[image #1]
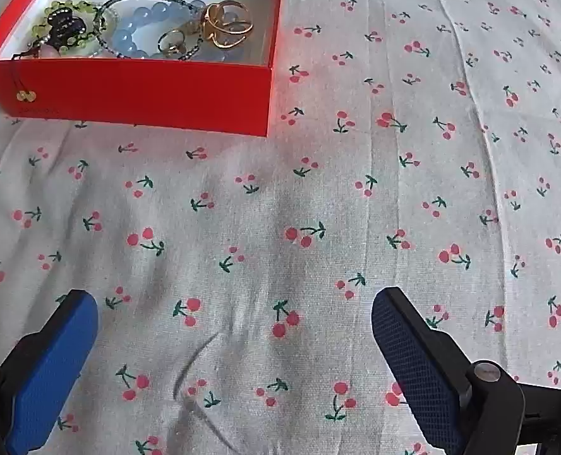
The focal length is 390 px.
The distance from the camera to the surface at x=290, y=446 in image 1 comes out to 146 mm.
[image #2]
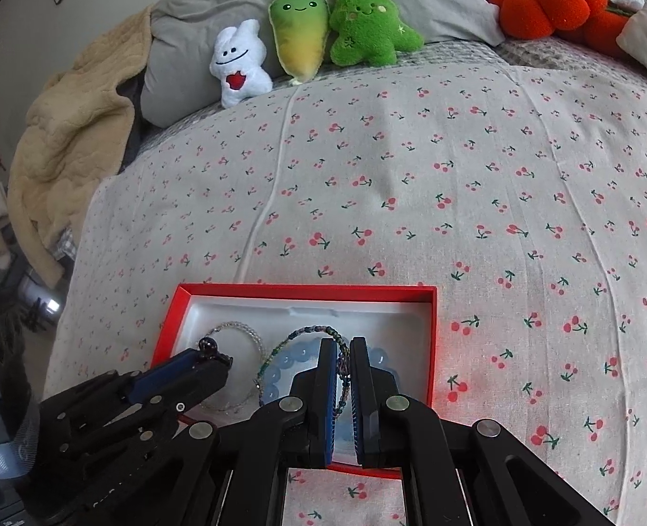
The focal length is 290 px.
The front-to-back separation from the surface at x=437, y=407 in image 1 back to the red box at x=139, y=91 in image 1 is 109 mm.
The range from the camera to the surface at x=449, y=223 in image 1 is 195 mm.
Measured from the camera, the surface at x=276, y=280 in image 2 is 235 mm away.
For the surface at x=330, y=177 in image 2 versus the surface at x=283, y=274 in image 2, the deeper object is the surface at x=330, y=177 in image 2.
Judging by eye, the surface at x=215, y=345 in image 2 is 174 mm from the camera.
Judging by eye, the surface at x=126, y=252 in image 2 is 379 mm from the camera.
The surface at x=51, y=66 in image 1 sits 163 mm from the camera.
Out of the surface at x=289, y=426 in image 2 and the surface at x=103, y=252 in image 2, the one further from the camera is the surface at x=103, y=252 in image 2.
